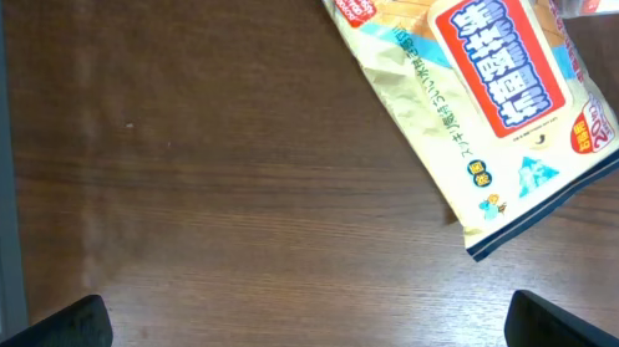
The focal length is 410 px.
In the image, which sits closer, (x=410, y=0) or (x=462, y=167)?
(x=410, y=0)

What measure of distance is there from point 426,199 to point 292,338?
149 millimetres

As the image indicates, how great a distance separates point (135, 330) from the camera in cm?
30.4

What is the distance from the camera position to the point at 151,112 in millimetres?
268

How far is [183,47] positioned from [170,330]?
0.206 m

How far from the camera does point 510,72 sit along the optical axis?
0.237 meters

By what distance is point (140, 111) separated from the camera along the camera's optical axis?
0.876 ft

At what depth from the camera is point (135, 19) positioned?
0.832 feet

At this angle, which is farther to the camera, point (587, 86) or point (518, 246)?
point (518, 246)

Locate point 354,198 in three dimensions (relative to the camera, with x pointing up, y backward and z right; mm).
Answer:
(-18, -289, 32)

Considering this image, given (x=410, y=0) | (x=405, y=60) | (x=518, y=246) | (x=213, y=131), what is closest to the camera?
(x=410, y=0)

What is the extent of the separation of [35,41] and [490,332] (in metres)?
0.387

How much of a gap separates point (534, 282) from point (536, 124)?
13.9 cm

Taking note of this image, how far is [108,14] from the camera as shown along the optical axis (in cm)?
25.2

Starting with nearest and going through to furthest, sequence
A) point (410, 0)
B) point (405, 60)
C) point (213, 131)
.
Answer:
point (410, 0), point (405, 60), point (213, 131)

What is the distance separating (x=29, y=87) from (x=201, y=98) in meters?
0.110

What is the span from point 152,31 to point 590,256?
358 mm

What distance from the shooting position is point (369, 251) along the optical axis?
299mm

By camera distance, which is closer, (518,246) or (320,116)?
(320,116)

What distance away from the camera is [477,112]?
0.814 feet

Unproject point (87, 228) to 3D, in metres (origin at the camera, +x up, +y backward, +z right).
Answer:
(-0.038, -0.283, -0.156)

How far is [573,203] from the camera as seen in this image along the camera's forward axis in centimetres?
29.9

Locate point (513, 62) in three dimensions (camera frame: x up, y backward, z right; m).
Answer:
(0.065, -0.235, 0.120)
